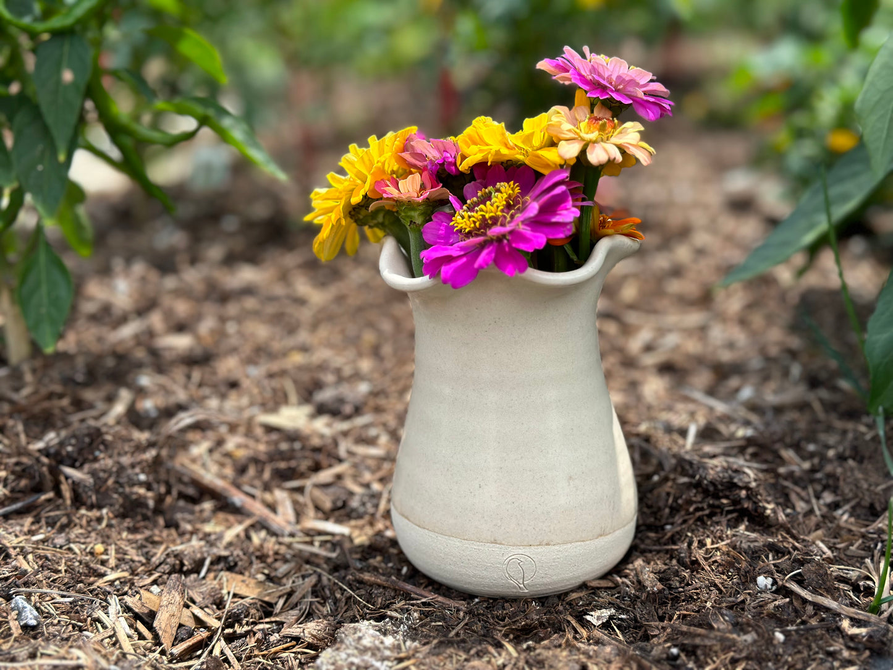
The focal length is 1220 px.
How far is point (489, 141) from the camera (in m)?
0.58
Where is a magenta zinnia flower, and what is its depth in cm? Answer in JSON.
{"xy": [499, 222], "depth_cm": 56.2}
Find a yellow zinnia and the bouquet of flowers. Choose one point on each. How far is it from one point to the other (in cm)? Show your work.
Yellow zinnia: at (353, 192), depth ≈ 59.7 cm
Bouquet of flowers: at (499, 180), depth ≈ 58.2 cm
Gap in the image plane ≈ 7.1 cm
Depth gap = 59.7 - 58.2 = 1.5 cm
Distance = sqrt(gap in the image plane^2 + depth gap^2) = sqrt(7.1^2 + 1.5^2) = 7.3 cm
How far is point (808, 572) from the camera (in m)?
0.63
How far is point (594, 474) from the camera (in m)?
0.62
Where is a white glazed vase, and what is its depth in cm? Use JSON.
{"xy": [511, 431], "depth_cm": 60.6}
